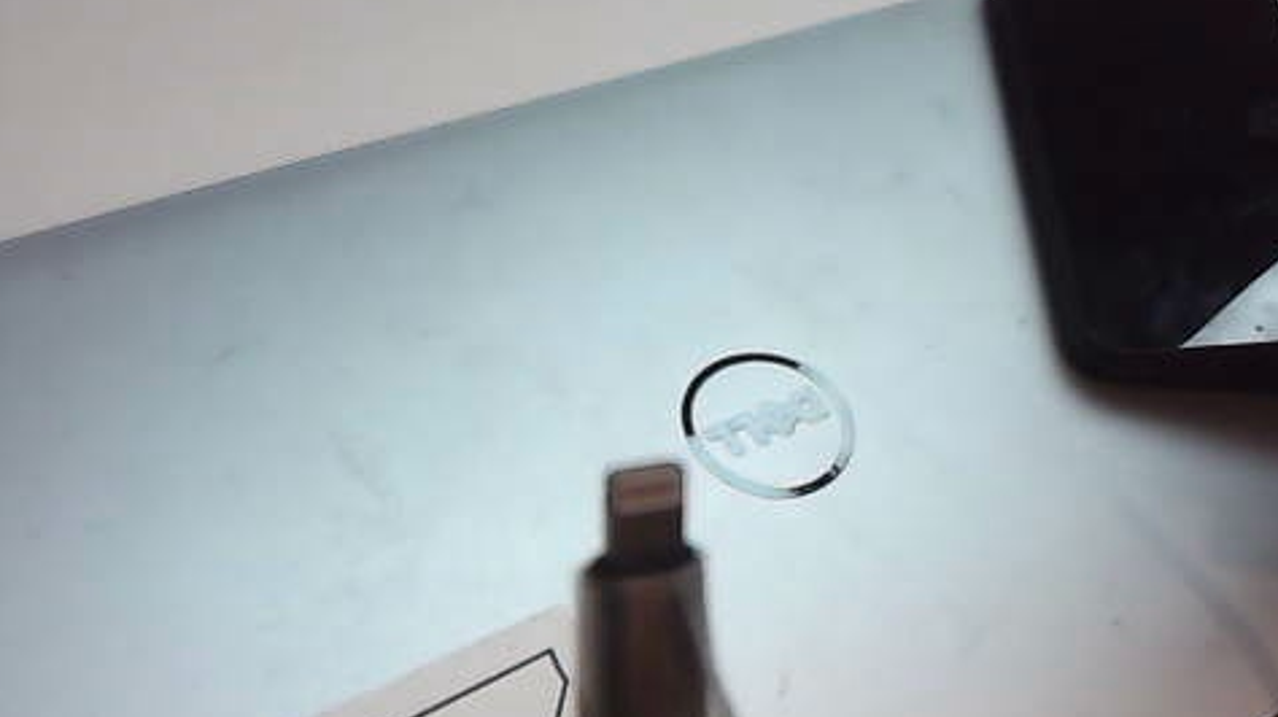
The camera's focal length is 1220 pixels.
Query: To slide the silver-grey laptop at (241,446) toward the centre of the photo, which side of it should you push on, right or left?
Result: Left
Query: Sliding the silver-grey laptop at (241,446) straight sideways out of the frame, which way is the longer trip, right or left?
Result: Right
